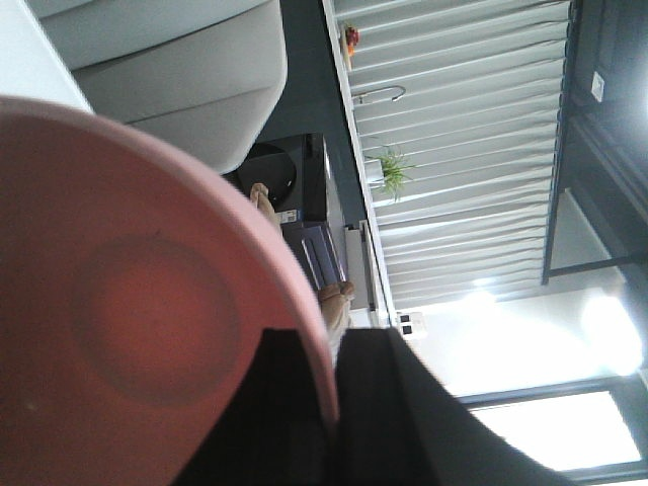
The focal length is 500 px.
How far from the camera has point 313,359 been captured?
0.092 meters

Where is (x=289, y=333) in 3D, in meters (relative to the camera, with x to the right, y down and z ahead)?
(-0.007, 0.022, 0.105)

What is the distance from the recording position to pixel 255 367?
0.309 feet

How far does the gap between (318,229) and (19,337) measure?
1.685 metres

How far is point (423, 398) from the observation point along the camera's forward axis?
81 millimetres

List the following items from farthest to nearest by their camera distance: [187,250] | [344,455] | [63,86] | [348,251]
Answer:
1. [348,251]
2. [63,86]
3. [187,250]
4. [344,455]

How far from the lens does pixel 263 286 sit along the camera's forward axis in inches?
5.36

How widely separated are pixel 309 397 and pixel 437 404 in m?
0.021

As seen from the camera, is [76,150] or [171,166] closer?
[171,166]

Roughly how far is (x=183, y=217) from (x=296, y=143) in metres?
2.102

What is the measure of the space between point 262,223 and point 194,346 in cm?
6.4

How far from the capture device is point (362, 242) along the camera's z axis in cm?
243.7

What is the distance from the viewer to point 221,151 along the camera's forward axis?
1020mm

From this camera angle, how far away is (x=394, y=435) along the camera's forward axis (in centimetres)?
7.8

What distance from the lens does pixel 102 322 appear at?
0.505 ft

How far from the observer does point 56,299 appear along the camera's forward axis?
0.150 m

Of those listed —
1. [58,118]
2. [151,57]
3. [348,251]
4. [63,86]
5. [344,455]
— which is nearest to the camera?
[344,455]

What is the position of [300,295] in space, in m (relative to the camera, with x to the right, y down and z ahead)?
(-0.004, 0.012, 0.093)

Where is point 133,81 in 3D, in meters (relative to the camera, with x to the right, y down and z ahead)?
(-0.370, -0.295, 0.988)

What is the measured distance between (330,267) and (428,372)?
1.841 metres

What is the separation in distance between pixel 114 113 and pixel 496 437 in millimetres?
1062

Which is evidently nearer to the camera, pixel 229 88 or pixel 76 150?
pixel 76 150

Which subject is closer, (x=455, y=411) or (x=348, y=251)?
(x=455, y=411)
